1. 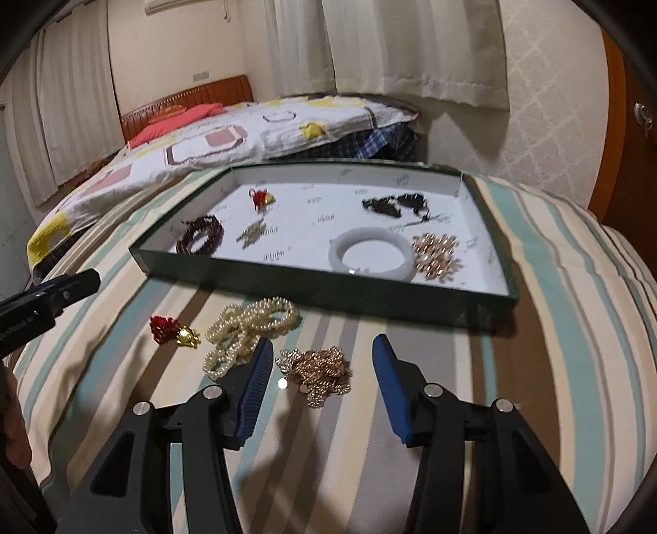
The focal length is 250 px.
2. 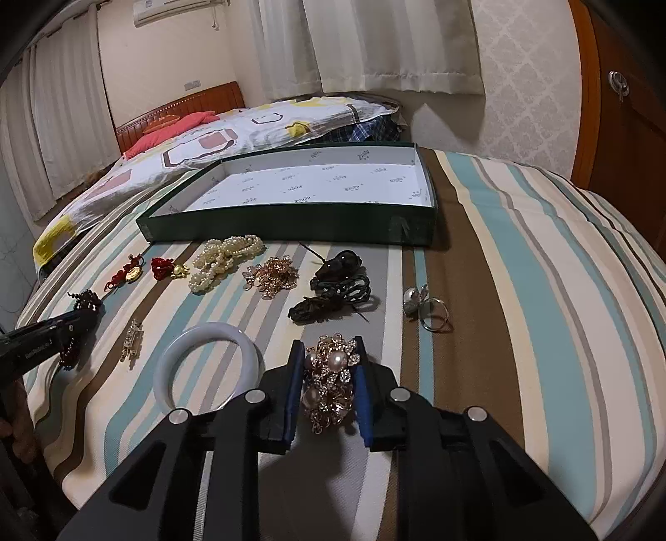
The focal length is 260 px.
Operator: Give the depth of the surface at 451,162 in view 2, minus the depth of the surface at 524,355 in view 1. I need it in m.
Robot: 0.196 metres
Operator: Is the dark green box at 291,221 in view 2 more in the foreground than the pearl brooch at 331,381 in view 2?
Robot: Nope
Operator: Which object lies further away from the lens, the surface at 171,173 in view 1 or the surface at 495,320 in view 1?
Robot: The surface at 171,173 in view 1
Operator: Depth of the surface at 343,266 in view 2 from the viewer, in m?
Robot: About 0.169 metres
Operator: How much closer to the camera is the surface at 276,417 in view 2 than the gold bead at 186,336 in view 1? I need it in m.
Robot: 0.086 metres
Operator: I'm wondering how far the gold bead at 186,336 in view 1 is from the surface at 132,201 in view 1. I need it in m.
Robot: About 0.496 metres
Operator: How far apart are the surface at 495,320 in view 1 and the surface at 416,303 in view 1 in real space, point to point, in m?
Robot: About 0.057 metres
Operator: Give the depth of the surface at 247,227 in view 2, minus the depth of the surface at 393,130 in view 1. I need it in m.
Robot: -0.537 metres
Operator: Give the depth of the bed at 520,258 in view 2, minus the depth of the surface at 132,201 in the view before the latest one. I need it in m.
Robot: -0.277 metres
